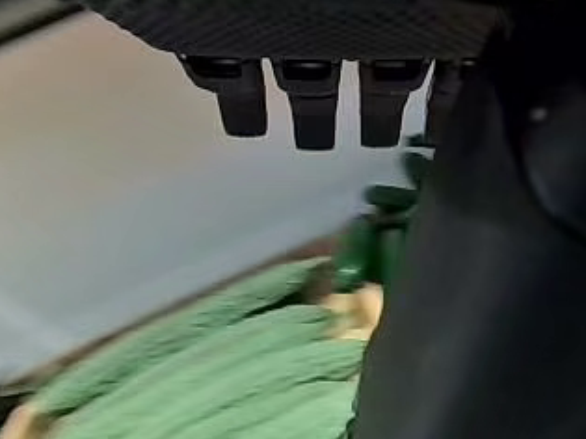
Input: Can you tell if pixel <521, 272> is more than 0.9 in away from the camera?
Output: yep
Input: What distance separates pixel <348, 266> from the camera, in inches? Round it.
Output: about 22 in
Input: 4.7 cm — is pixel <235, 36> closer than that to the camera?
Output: nope
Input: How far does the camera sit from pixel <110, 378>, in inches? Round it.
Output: about 23 in
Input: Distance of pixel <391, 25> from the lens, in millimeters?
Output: about 71 mm
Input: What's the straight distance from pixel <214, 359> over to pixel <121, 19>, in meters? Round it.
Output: about 0.50 m
